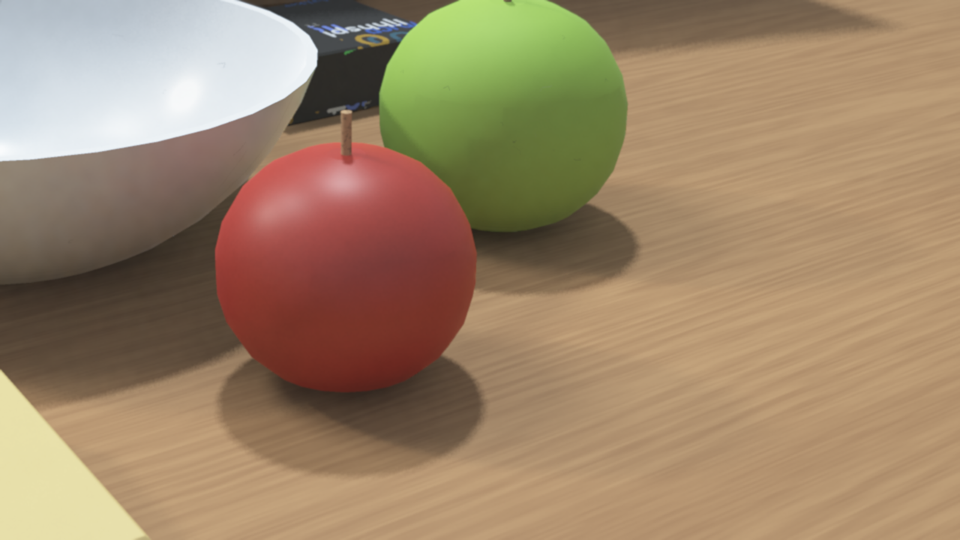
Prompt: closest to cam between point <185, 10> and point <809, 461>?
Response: point <809, 461>

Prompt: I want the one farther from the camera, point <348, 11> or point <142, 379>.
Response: point <348, 11>

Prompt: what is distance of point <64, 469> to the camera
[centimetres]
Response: 29.0 centimetres

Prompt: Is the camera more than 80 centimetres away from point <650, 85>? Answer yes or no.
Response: no

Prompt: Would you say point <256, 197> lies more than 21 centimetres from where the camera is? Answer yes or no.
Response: yes

